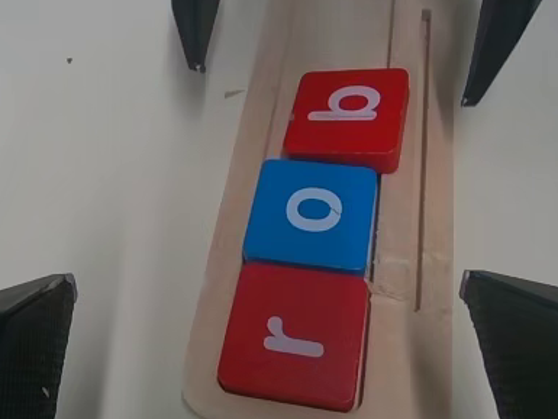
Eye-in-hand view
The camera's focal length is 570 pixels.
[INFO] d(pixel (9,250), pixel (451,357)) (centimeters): 11.7
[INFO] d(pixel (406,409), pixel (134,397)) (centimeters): 6.0
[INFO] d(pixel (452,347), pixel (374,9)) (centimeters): 11.3
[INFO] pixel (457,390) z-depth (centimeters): 12.1
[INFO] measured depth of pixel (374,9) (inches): 7.5
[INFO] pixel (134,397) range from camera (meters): 0.127
